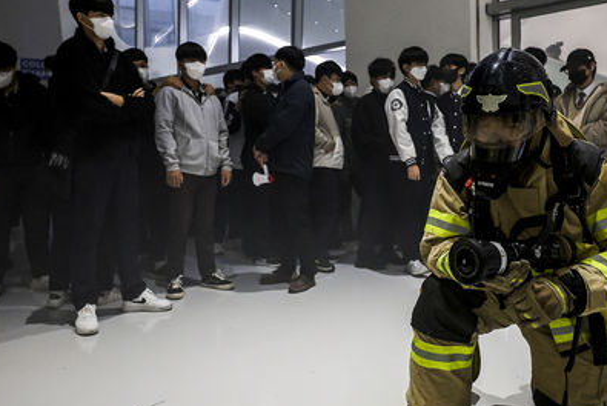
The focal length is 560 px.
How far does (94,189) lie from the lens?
2976 millimetres

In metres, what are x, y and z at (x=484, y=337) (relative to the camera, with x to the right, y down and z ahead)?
(0.90, 0.67, 2.69)

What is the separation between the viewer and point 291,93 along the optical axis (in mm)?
3713

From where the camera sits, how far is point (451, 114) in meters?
4.32

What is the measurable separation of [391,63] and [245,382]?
3.06 meters

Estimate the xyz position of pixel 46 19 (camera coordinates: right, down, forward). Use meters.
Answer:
(-5.16, -3.74, 11.94)

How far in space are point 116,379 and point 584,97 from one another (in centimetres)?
368

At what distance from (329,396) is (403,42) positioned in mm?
4459

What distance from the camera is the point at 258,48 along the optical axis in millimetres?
8349

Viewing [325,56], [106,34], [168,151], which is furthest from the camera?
[325,56]

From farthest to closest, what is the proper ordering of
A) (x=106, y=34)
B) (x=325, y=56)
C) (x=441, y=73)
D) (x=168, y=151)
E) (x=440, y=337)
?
(x=325, y=56)
(x=441, y=73)
(x=168, y=151)
(x=106, y=34)
(x=440, y=337)

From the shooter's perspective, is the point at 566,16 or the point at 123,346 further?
the point at 566,16

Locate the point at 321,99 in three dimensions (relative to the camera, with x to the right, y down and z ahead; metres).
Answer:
(0.16, -0.82, 4.41)

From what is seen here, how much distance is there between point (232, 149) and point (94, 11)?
244cm

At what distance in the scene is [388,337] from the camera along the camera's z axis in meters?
2.70

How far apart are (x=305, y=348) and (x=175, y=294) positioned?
4.36 feet

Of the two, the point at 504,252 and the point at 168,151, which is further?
the point at 168,151

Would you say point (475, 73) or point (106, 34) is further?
point (106, 34)

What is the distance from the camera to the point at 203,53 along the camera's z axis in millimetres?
3582

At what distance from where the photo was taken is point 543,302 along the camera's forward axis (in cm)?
126

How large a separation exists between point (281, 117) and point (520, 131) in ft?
7.96

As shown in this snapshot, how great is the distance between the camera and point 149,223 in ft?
15.3

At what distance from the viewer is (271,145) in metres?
3.68
